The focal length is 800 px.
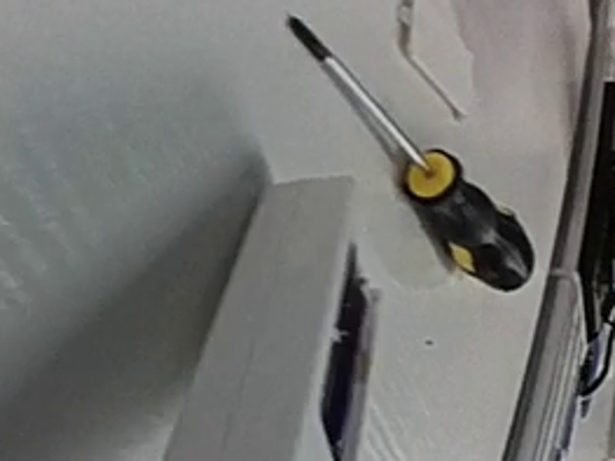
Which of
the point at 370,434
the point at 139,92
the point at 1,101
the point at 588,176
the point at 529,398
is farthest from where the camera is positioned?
the point at 588,176

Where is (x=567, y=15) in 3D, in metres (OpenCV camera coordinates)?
(0.174, -0.144, 0.503)

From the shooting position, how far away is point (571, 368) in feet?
1.59

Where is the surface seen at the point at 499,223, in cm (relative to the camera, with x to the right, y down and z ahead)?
(6.2, -0.3, 25.4)

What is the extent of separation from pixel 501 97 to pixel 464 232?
11.6 cm

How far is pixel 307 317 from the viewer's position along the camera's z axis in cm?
12.7

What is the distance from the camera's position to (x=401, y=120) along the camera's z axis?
23.0 centimetres

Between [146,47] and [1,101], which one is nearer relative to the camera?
[1,101]

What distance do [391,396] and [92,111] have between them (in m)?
0.15

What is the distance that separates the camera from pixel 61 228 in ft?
0.37

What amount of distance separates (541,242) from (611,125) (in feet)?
0.60

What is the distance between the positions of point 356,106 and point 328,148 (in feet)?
0.07

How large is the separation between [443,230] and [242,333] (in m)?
0.14

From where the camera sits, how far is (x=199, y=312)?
14.5 cm

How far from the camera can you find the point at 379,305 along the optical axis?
22.1 centimetres

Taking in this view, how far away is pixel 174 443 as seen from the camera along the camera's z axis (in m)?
0.11

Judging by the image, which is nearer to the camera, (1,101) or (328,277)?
(1,101)

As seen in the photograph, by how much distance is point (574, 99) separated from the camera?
1.735ft

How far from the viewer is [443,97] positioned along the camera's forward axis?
0.867ft

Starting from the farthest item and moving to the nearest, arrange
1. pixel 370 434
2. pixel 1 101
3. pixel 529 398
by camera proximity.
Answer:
pixel 529 398 → pixel 370 434 → pixel 1 101

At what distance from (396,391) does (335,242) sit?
11.2cm

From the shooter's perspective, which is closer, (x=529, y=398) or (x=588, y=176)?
(x=529, y=398)

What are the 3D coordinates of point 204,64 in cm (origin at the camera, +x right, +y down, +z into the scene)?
(-1.9, -3.1, 14.4)
